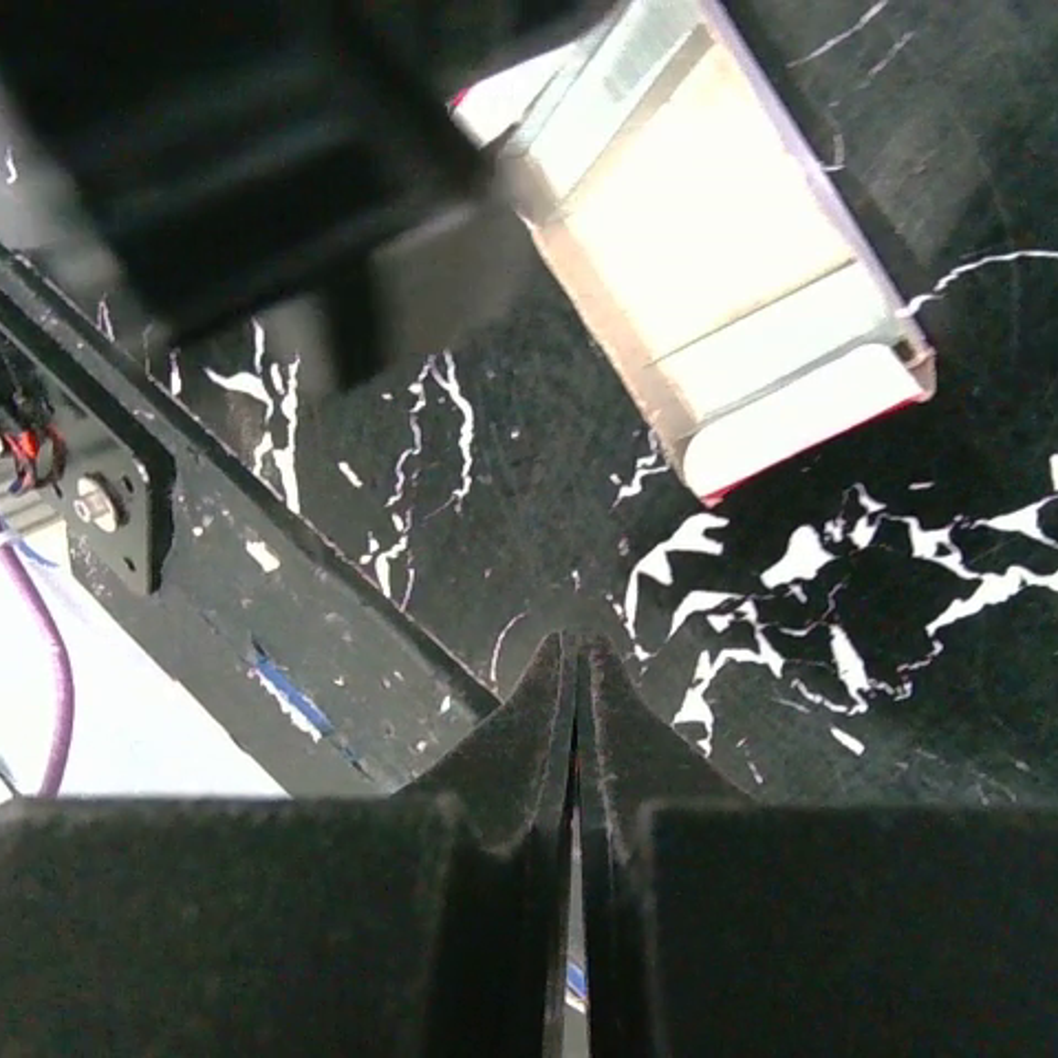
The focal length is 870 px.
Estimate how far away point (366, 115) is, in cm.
15.0
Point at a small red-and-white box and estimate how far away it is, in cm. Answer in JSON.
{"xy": [741, 287], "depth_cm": 12.0}
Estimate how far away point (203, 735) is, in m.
0.339
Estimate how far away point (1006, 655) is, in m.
0.127
